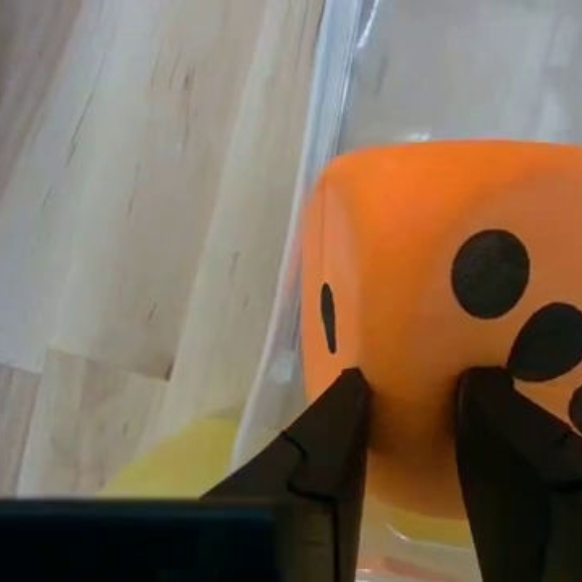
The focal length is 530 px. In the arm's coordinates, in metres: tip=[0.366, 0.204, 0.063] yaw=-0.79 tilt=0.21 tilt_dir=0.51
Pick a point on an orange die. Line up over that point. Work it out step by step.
Orange die: pixel (498, 299)
Where the gripper would land: (406, 387)
Gap right in the picture ≈ 0.015 m
Gap up in the picture ≈ 0.020 m
Picture right, in the arm's axes = (cos(yaw), sin(yaw)) = (cos(-0.79), sin(-0.79)) = (0.704, -0.710)
Picture up, in the arm's axes = (-sin(yaw), cos(yaw)) = (0.710, 0.704)
Move = gap right · picture right + gap up · picture up = 0.015 · (0.704, -0.710) + 0.020 · (0.710, 0.704) = (0.025, 0.003) m
Target = tip + move = (0.366, 0.204) + (0.025, 0.003) = (0.391, 0.207) m
Distance to move = √(0.025² + 0.003²) = 0.025 m
Lined up to begin with (within 0.02 m)? 0.025 ≥ 0.02, so no
